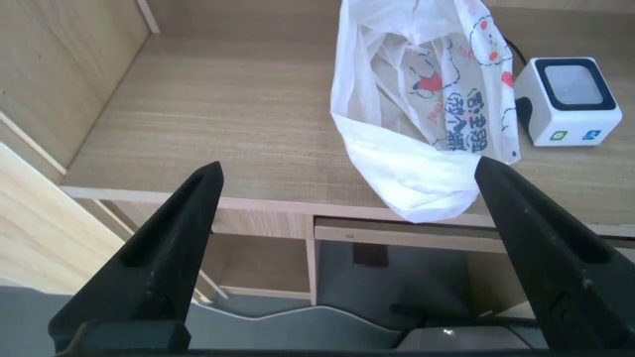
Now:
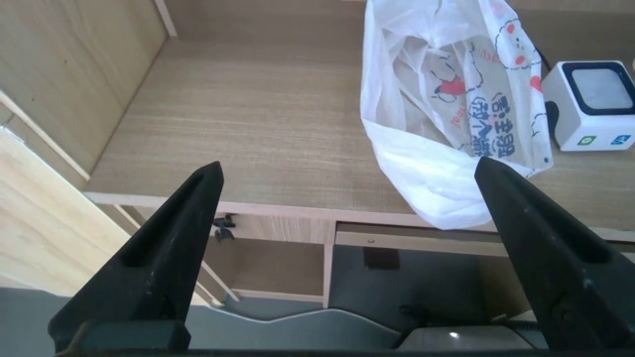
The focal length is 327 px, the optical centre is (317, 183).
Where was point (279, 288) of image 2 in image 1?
[267, 284]
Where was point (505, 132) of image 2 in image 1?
[479, 127]
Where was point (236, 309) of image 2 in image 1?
[225, 307]
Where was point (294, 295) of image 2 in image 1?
[281, 291]
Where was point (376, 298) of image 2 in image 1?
[364, 295]
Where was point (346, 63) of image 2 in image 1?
[327, 60]
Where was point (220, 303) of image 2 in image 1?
[209, 301]
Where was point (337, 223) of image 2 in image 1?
[315, 217]
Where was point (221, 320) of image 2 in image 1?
[211, 318]
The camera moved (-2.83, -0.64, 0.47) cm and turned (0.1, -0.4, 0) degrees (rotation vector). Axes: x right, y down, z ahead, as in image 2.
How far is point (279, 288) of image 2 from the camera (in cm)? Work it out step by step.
Same point in image 1: (267, 284)
Lens distortion: small
With the camera's turn undone = (267, 284) rotated by (-0.1, 0.4, 0) degrees = (269, 285)
Parallax in x = 269 - 279 = -10 px
Pixels from centre = 269 - 317 = -48 px
Depth = (focal length × move right - pixels from centre × move ahead) / parallax = (327 × (-2.83) - (-48) × 0.47) / (-10) = (-925.41 - (-22.56)) / (-10) = -902.85 / (-10) = 90.3 cm
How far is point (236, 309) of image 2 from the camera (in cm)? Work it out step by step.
Same point in image 1: (225, 307)
Lens distortion: small
With the camera's turn undone = (225, 307) rotated by (-0.1, 0.4, 0) degrees = (227, 307)
Parallax in x = 227 - 236 = -9 px, too small to triangulate
Depth ≈ 98.0 cm
